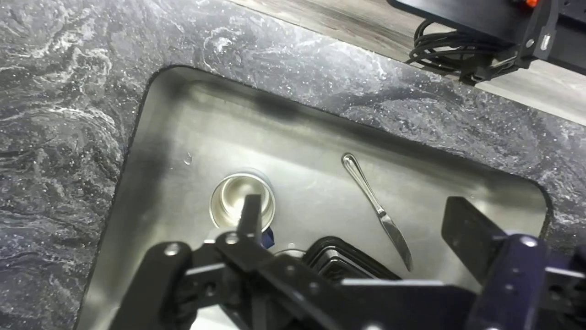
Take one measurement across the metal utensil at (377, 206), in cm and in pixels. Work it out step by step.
Real span: about 21.9 cm
Endpoints: (344, 154), (412, 263)
Span in pixels = sqrt((412 - 344)^2 + (263 - 154)^2) = 128 px
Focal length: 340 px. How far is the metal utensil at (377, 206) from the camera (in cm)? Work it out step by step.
Distance = focal length * real span / span in pixels = 340 * 21.9 / 128 = 58.2 cm
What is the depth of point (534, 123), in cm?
42.0
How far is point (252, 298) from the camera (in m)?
0.098
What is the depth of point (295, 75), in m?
0.390
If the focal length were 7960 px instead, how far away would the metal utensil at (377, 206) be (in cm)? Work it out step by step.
Distance = focal length * real span / span in pixels = 7960 * 21.9 / 128 = 1361.9 cm
